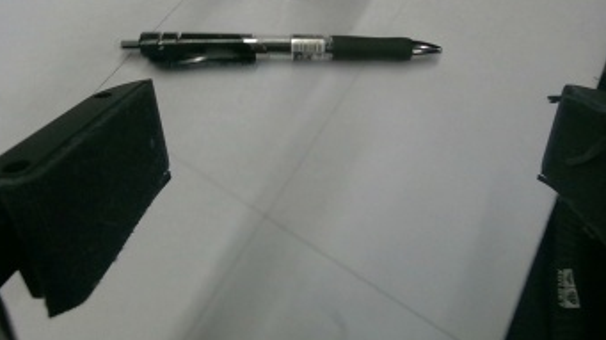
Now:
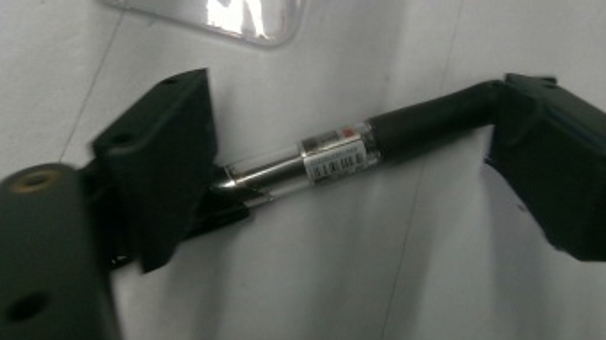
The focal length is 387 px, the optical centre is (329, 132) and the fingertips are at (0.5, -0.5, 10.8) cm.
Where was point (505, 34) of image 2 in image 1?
[424, 25]
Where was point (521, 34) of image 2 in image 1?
[433, 28]
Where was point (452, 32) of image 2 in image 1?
[393, 16]
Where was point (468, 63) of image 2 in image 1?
[398, 33]
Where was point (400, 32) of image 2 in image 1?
[365, 8]
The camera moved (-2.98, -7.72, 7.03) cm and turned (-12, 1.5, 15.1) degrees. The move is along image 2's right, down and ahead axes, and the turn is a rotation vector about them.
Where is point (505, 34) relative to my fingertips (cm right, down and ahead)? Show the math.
Same point in image 1: (424, 25)
Lens distortion: small
Without the rotation = (424, 25) rotated by (12, -1.5, -15.1) degrees = (377, -90)
Disparity in x = 377 - 505 = -128 px
Pixels from centre = 377 - 329 = 48 px
Depth = (focal length * move right - pixels from centre * move ahead) / disparity = (387 * (-2.98) - 48 * 7.03) / (-128) = (-1153.26 - 337.44) / (-128) = -1490.7 / (-128) = 11.6 cm
Right of the camera = (x - centre x) * depth / focal length = (505 - 329) * 11.6 / 387 = 5.3 cm
Down from the camera = (y - centre y) * depth / focal length = (34 - 132) * 11.6 / 387 = -2.9 cm
From the fingertips = (right, down, depth) - fingertips = (5.3, -2.9, 11.6) - (0.5, -0.5, 10.8) = (4.8, -2.4, 0.8) cm
Between the fingers? no
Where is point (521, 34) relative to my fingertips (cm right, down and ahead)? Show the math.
Same point in image 1: (433, 28)
Lens distortion: small
Without the rotation = (433, 28) rotated by (12, -1.5, -15.1) degrees = (387, -89)
Disparity in x = 387 - 521 = -134 px
Pixels from centre = 387 - 329 = 58 px
Depth = (focal length * move right - pixels from centre * move ahead) / disparity = (387 * (-2.98) - 58 * 7.03) / (-134) = (-1153.26 - 407.74) / (-134) = -1561 / (-134) = 11.6 cm
Right of the camera = (x - centre x) * depth / focal length = (521 - 329) * 11.6 / 387 = 5.8 cm
Down from the camera = (y - centre y) * depth / focal length = (34 - 132) * 11.6 / 387 = -2.9 cm
From the fingertips = (right, down, depth) - fingertips = (5.8, -2.9, 11.6) - (0.5, -0.5, 10.8) = (5.3, -2.4, 0.8) cm
Between the fingers? no
